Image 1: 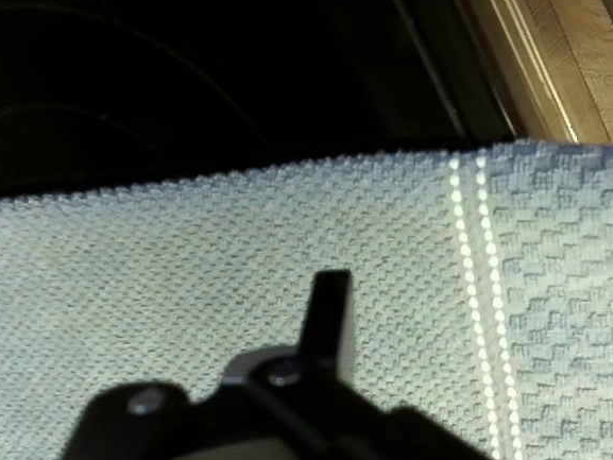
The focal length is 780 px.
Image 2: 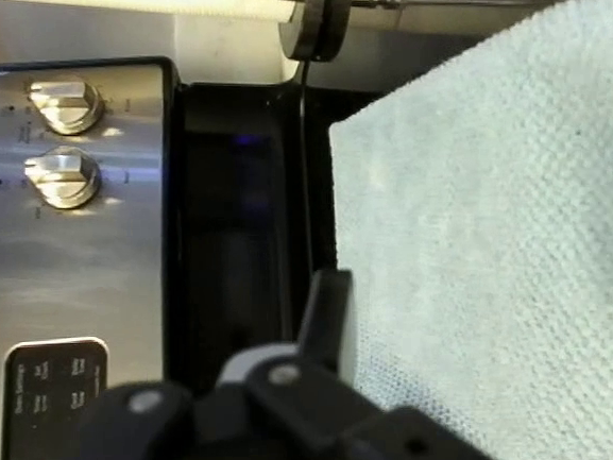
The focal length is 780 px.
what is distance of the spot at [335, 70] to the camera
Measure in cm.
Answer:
61.6cm.
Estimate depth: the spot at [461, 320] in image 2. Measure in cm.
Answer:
It's 31.5cm away.
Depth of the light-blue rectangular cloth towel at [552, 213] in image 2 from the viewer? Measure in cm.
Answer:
Maybe 23.9cm.
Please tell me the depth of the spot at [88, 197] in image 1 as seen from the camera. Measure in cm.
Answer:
31.2cm or so.
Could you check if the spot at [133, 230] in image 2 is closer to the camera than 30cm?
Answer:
no
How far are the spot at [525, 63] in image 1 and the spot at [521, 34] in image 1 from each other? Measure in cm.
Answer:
My estimate is 1.4cm.
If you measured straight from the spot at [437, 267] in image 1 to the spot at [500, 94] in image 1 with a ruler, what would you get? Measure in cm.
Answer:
My estimate is 6.4cm.
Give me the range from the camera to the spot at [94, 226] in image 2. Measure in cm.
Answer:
It's roughly 67.0cm from the lens.
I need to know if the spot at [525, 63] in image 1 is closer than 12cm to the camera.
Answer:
no
